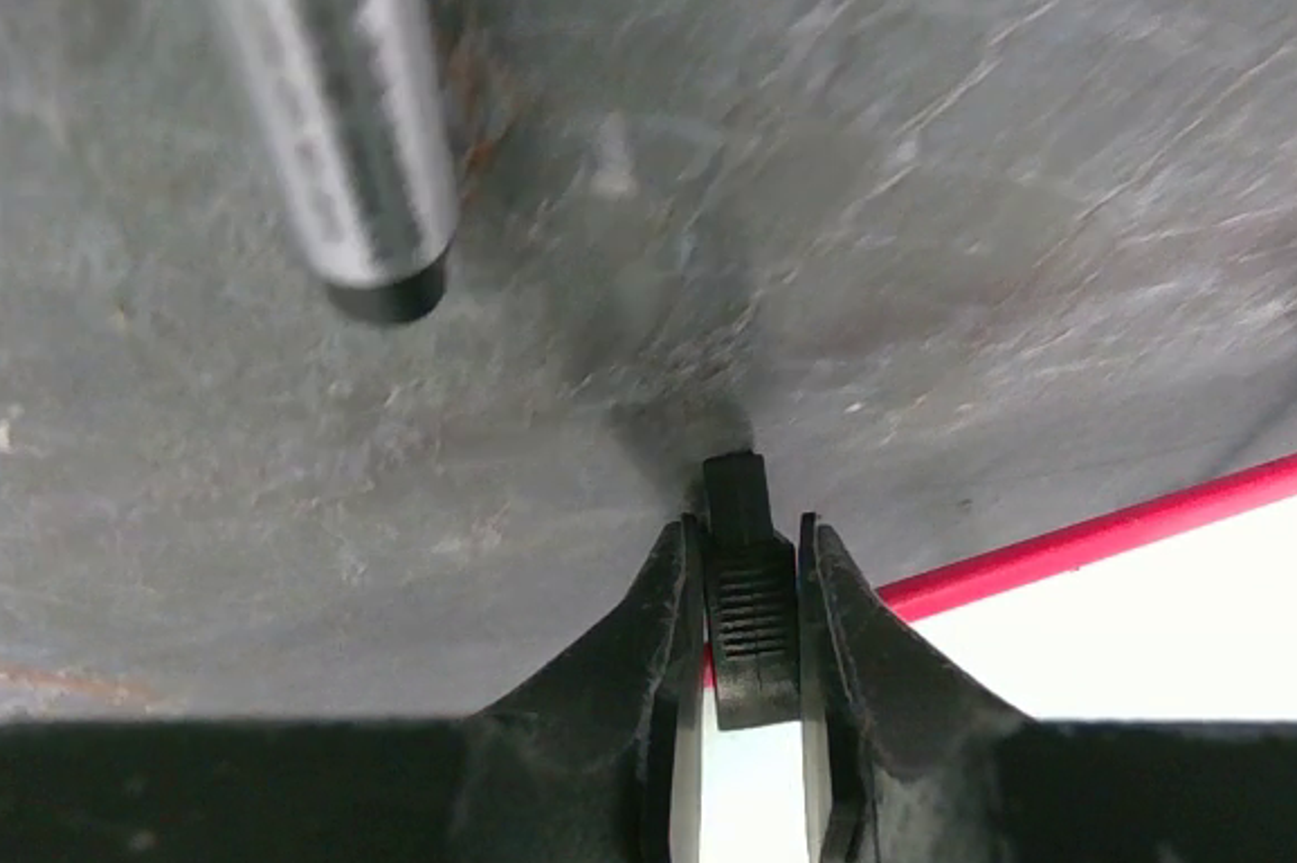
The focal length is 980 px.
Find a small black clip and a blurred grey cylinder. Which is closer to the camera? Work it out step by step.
Small black clip: at (745, 603), depth ≈ 13.4 cm
Blurred grey cylinder: at (331, 91), depth ≈ 5.5 cm
Comparison: 5.5 < 13.4
Closer to the camera: blurred grey cylinder
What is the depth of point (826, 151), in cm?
8.5
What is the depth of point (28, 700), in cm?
14.6
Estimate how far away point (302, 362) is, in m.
0.090
